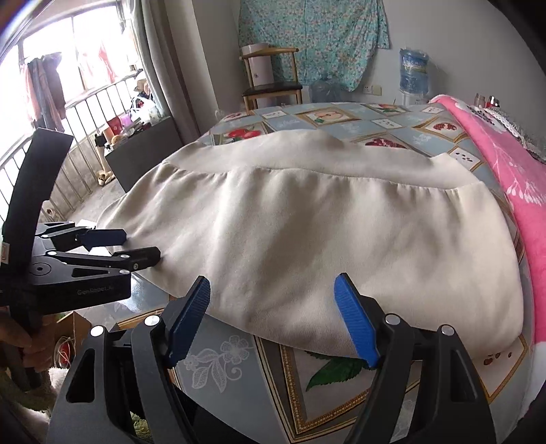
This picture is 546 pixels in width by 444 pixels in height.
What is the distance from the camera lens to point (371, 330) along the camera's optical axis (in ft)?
0.224

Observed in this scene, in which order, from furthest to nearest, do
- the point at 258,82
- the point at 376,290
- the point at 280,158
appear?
the point at 258,82 → the point at 280,158 → the point at 376,290

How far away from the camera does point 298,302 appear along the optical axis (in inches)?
5.12

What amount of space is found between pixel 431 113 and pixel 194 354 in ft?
2.237

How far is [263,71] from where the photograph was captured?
4.823 feet

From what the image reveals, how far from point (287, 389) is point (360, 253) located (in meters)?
0.111

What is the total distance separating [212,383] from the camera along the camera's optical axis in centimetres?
11.8

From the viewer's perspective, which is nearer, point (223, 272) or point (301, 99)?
point (223, 272)

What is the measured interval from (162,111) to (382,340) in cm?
171.6

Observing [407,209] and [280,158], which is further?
[280,158]

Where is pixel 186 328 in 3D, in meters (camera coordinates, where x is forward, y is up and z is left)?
(0.079, -0.045, 0.037)

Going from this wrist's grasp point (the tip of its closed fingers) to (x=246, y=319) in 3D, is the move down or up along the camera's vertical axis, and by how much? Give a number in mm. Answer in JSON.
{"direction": "down", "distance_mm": 23}

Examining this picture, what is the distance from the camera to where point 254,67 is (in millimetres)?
1418

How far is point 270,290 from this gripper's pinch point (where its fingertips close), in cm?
0.8

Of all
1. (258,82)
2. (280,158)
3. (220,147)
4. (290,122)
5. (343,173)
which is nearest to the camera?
(343,173)

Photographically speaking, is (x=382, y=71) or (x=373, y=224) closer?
(x=373, y=224)

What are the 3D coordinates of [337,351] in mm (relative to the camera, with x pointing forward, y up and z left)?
(107, -76, -41)

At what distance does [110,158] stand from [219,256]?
145.0 centimetres

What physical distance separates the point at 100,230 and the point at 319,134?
0.275 m

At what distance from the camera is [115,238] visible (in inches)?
7.30

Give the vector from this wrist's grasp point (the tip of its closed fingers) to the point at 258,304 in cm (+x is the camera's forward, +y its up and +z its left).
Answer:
(-0.1, -1.4, 0.9)

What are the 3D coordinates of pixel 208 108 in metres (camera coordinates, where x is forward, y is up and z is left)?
(1.525, 1.000, 0.522)

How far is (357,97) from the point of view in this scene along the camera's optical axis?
4.981 feet

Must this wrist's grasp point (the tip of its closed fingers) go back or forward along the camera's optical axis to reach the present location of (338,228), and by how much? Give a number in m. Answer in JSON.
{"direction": "forward", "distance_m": 0.036}

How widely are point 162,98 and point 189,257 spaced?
1608mm

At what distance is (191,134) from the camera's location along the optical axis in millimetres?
1503

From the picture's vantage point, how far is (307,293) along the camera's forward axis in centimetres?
13.4
